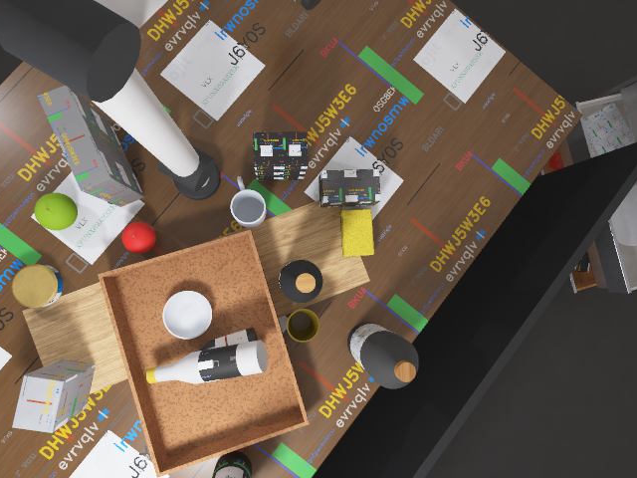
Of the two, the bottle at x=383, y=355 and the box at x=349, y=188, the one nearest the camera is the bottle.
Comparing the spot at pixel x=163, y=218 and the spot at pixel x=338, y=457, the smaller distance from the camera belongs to the spot at pixel x=163, y=218.
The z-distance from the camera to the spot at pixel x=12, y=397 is 977 mm.
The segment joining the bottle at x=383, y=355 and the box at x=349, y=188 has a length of 357 mm.
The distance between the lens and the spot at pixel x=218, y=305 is 1022 mm.
